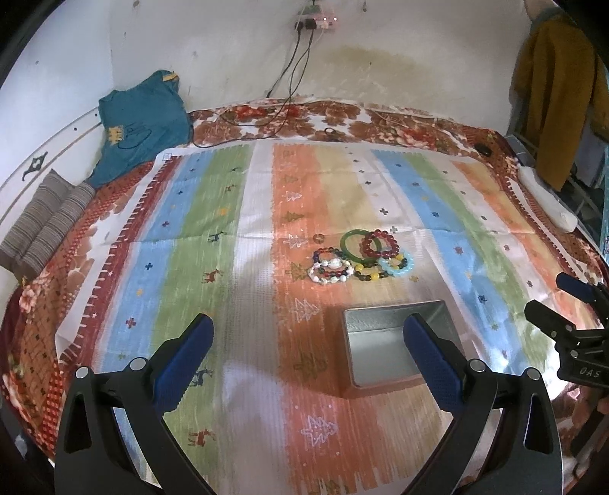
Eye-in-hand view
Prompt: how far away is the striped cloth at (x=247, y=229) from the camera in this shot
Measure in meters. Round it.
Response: Looks like 0.42 meters.

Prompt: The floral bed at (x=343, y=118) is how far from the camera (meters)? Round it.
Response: The depth is 0.82 meters.

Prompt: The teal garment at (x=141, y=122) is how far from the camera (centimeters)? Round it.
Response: About 62 centimeters from the camera.

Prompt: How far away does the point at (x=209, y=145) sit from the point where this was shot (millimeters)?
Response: The point at (x=209, y=145) sits about 676 millimeters away.

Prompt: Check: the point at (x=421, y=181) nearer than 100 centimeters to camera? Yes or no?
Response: Yes.

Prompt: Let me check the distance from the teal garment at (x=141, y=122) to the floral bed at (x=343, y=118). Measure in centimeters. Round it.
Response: 80 centimeters or so.

